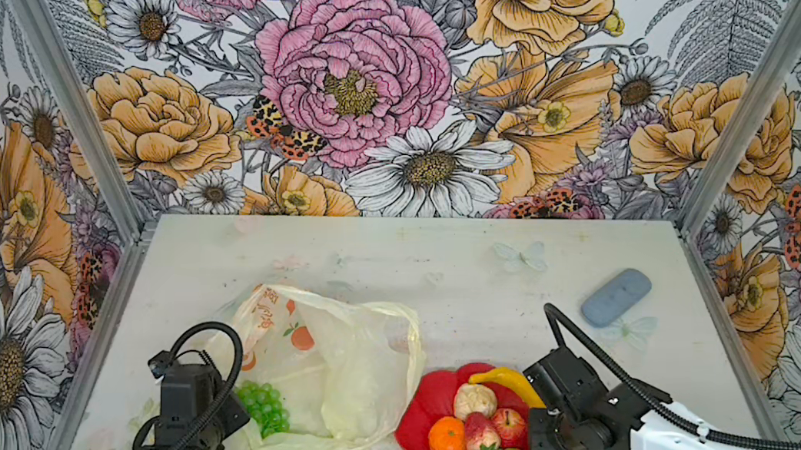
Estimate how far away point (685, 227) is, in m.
1.275
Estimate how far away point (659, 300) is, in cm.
111.4
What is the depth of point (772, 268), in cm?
102.3
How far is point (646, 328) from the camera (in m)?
1.081
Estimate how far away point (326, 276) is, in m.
1.158
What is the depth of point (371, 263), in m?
1.190
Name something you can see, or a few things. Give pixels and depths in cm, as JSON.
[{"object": "grey-blue oval case", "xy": [619, 294], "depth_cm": 108.8}]
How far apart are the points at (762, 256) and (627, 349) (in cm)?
29.3
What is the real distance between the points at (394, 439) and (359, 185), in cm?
54.5
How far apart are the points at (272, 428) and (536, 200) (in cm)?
72.0
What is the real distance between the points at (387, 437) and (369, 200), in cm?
54.2
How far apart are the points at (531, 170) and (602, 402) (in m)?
0.663
